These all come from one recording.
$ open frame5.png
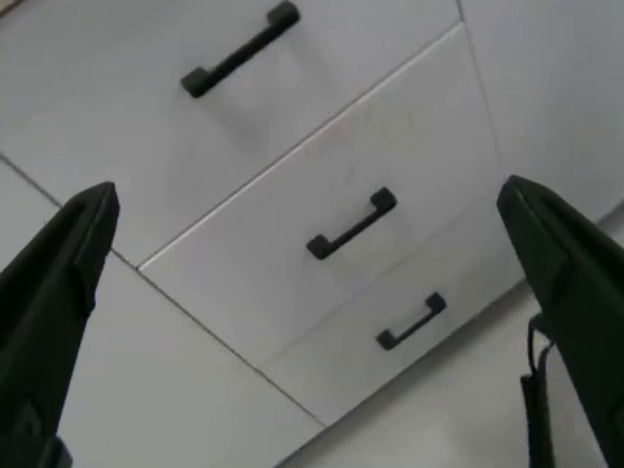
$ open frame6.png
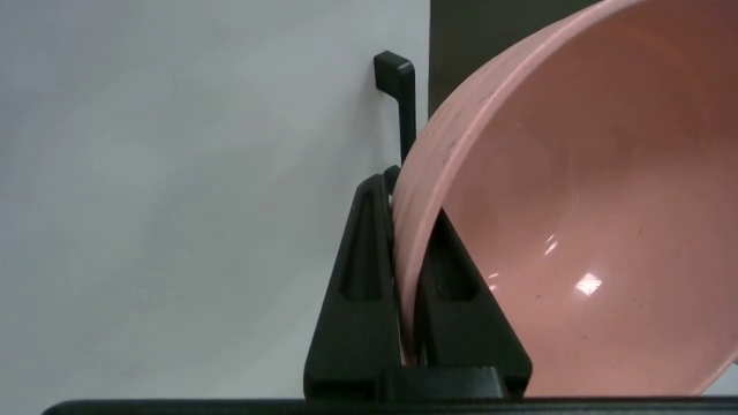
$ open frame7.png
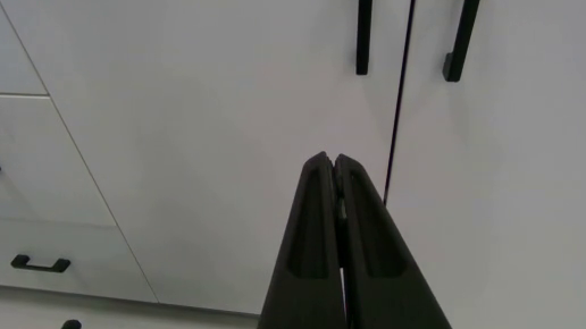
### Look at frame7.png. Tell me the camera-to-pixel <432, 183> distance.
16.2 inches from the camera.

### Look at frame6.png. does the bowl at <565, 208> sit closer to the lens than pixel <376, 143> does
Yes

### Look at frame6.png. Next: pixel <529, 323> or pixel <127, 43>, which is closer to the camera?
Pretty sure it's pixel <127, 43>.

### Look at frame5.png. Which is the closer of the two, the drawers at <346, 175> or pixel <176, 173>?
It looks like pixel <176, 173> is nearer.

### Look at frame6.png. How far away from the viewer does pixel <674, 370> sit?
Pixel <674, 370> sits about 6.0 inches away.

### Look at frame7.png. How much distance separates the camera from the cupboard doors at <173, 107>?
Around 16.2 inches.

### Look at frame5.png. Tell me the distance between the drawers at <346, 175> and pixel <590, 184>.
Estimated: 14.9 inches.

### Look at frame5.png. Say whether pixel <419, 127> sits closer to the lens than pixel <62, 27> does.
No

